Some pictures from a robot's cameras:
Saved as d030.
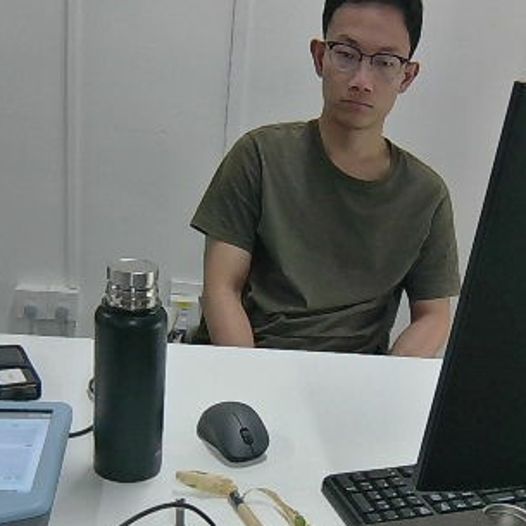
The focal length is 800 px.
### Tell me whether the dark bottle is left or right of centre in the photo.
left

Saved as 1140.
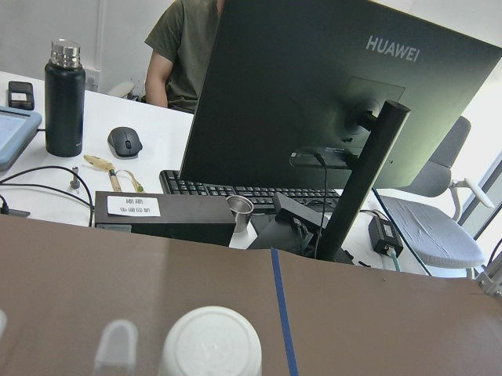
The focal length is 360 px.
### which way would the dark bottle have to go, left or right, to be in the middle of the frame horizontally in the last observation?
right

